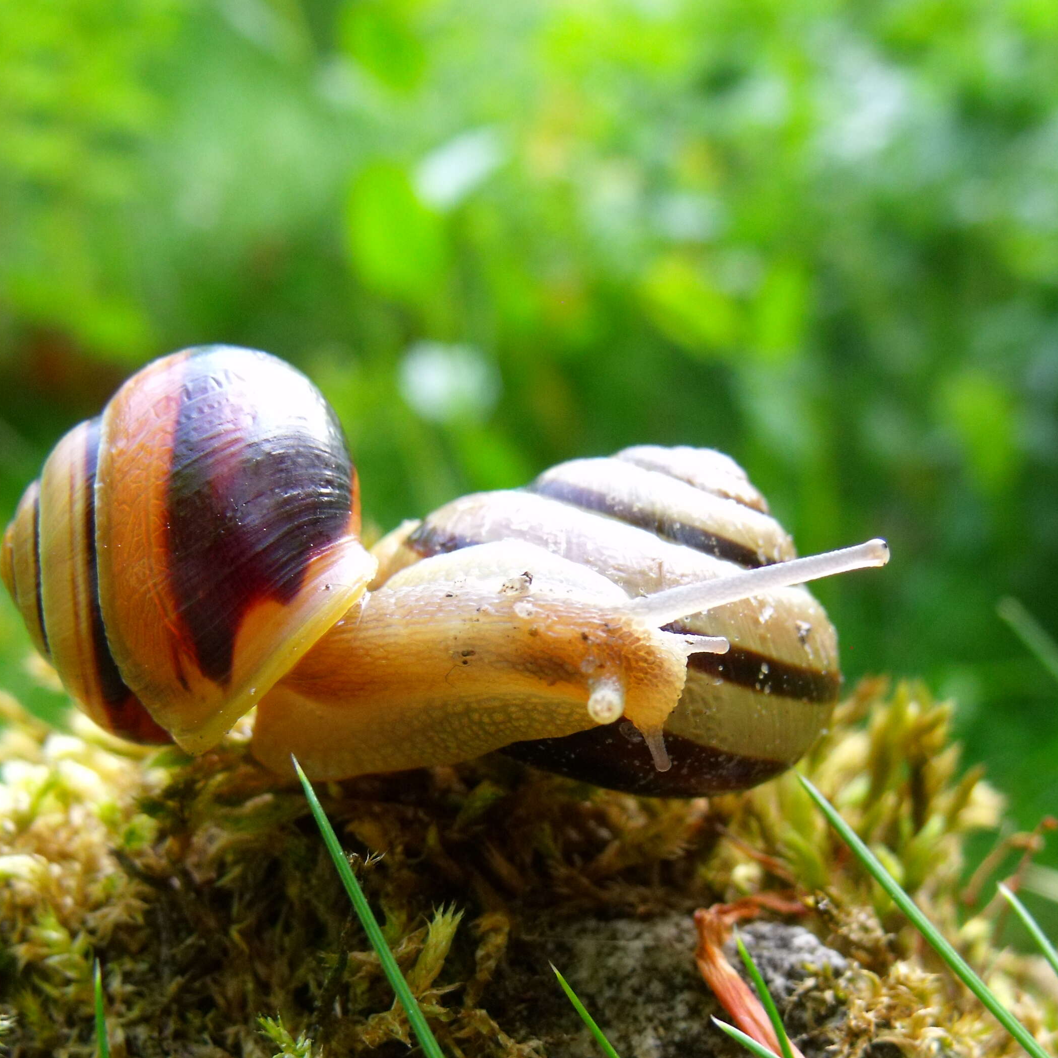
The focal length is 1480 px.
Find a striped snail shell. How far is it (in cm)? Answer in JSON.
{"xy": [655, 555], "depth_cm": 6.7}
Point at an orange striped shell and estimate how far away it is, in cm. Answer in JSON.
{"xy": [189, 544], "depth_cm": 6.4}
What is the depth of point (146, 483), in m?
0.064
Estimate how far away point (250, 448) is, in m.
0.065
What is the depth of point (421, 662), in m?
0.066
